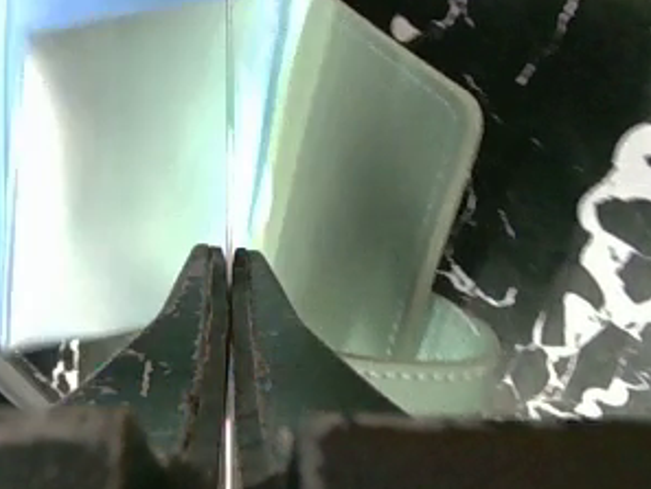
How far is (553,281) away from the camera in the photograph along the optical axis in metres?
0.19

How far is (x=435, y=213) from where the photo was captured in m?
0.20

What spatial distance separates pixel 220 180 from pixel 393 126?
42mm

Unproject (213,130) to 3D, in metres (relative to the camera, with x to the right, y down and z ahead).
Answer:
(-0.025, -0.026, 0.191)

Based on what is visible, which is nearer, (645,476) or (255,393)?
(645,476)

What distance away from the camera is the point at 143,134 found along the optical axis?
19.2 cm

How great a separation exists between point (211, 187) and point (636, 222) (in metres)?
0.09

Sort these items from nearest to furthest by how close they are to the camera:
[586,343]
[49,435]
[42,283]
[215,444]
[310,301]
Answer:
[49,435] → [215,444] → [586,343] → [42,283] → [310,301]

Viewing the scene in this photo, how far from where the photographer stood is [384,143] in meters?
0.20

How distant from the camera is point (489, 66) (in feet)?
0.58

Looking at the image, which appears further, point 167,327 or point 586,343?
point 586,343

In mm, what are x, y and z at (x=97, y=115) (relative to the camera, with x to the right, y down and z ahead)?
(-52, -29, 190)

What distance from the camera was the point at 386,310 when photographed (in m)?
0.22

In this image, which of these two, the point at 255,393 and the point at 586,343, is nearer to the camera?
the point at 255,393

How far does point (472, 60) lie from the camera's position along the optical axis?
0.581ft

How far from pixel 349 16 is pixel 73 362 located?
0.19 meters

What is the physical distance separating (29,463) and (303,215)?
0.19 metres

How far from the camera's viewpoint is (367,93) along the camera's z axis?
197 mm

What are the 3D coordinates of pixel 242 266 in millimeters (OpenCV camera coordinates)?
(-13, 3, 133)

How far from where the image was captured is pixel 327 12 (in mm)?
193

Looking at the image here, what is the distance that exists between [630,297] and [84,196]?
121 mm

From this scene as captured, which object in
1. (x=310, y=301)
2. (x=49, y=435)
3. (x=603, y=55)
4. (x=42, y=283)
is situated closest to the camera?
(x=49, y=435)

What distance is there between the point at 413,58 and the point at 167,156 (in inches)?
2.33
